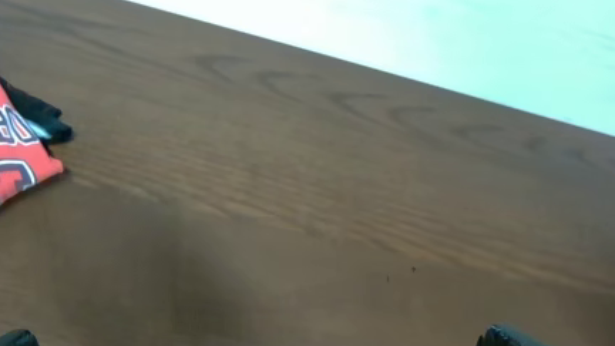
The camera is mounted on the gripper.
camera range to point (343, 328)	0.45 m
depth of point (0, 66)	0.51 m
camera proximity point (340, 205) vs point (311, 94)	point (340, 205)
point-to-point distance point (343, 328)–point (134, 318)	0.20 m
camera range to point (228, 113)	0.59 m
